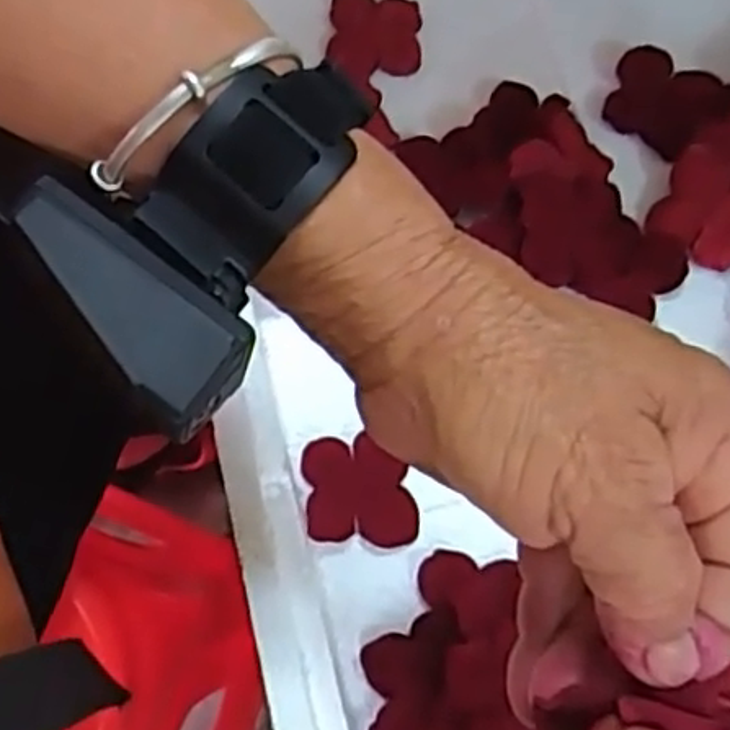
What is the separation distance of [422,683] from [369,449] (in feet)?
0.31

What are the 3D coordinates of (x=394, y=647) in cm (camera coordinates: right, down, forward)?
(1.0, 11.4, 42.2)

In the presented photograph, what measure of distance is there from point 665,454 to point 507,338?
0.04 m

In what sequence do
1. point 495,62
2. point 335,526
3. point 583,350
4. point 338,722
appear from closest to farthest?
point 583,350, point 338,722, point 335,526, point 495,62

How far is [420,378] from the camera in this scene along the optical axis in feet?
0.75

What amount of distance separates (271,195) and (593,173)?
0.27 m

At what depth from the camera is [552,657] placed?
27.4cm

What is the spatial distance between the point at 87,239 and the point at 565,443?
0.401 feet

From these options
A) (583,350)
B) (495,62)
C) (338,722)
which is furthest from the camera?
(495,62)

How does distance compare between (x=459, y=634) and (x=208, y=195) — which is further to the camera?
(x=459, y=634)

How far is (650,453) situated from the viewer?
0.719 ft

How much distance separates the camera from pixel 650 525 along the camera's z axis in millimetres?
220

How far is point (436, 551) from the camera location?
433mm

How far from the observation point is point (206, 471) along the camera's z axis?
0.90 metres

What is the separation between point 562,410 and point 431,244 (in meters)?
0.05

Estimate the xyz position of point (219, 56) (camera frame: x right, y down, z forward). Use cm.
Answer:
(-3.5, -7.5, 22.2)

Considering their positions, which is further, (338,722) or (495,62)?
(495,62)

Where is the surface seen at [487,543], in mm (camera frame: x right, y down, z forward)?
(51, 74, 437)

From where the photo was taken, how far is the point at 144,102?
8.64 inches

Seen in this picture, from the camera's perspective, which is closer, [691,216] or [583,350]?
[583,350]

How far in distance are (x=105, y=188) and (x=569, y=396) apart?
0.398 ft

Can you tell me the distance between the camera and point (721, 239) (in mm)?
456

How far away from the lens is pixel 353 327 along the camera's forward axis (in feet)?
0.78
